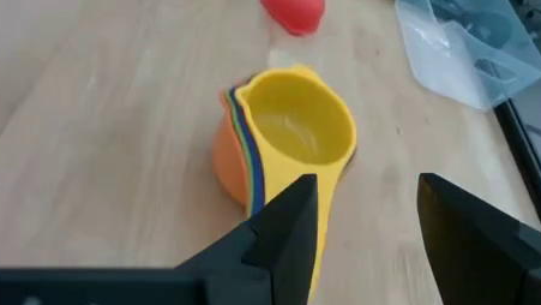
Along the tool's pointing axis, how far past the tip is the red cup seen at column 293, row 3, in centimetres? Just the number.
28.5
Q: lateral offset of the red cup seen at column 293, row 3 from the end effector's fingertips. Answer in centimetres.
left: 4.4
